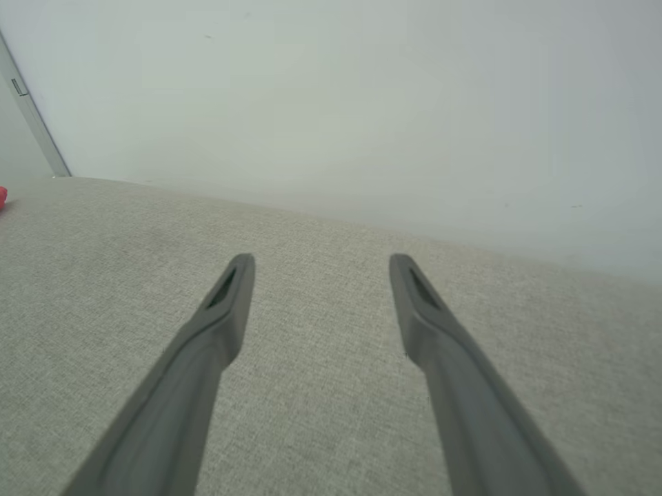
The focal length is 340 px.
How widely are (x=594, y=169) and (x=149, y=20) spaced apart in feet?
2.034

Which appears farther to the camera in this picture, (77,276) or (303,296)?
(77,276)

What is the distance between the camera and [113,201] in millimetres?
391

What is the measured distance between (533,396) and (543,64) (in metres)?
0.320

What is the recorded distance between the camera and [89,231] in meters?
0.318

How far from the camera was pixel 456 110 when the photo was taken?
381mm

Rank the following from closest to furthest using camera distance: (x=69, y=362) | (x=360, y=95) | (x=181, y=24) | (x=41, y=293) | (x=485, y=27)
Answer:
(x=69, y=362) → (x=41, y=293) → (x=485, y=27) → (x=360, y=95) → (x=181, y=24)

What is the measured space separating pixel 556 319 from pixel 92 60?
77.5cm

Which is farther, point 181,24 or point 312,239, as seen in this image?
point 181,24

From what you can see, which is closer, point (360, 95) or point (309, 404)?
point (309, 404)

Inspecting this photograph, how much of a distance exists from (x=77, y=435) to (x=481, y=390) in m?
0.188

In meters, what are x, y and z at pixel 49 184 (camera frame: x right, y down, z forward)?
(-0.415, -0.093, 0.466)

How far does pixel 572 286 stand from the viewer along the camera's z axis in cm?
24.3

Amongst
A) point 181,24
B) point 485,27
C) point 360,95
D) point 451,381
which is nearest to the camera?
point 451,381

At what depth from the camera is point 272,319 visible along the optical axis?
0.213 metres

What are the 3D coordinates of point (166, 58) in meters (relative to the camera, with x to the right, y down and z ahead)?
(-0.255, -0.296, 0.500)

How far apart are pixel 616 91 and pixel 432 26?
19.0 cm

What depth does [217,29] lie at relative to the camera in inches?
17.42

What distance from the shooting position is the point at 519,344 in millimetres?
195

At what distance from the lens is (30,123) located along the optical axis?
709 millimetres

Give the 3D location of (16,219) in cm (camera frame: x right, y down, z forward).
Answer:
(-35.6, -3.2, 35.3)

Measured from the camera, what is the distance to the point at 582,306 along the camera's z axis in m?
0.222

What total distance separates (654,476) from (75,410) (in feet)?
0.880
